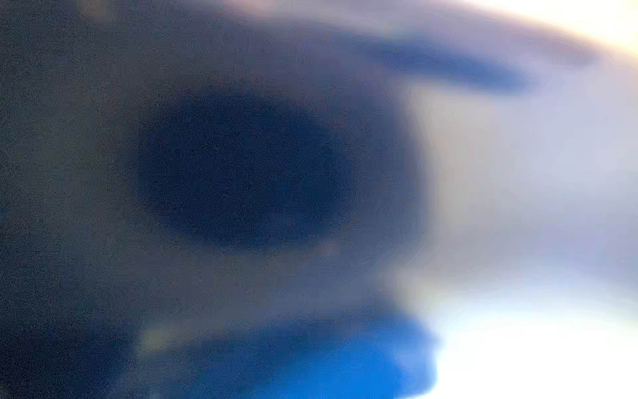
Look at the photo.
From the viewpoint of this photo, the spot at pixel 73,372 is 2.9 inches away.
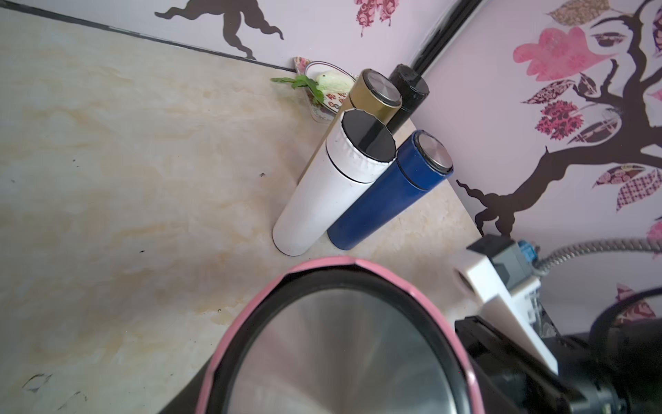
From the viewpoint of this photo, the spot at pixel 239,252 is 12.8 inches away.
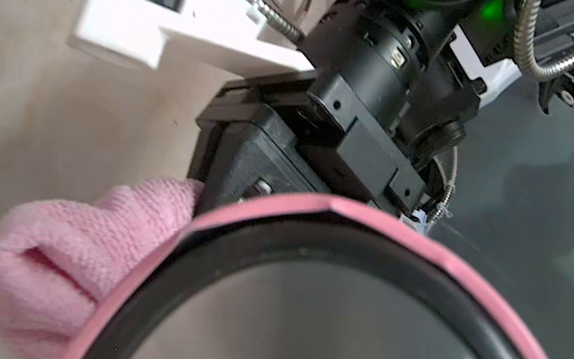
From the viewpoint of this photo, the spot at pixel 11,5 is 16.0 inches away.
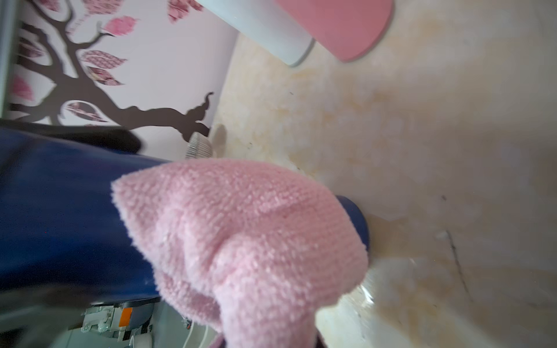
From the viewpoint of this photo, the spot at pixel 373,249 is 5.9 inches away.
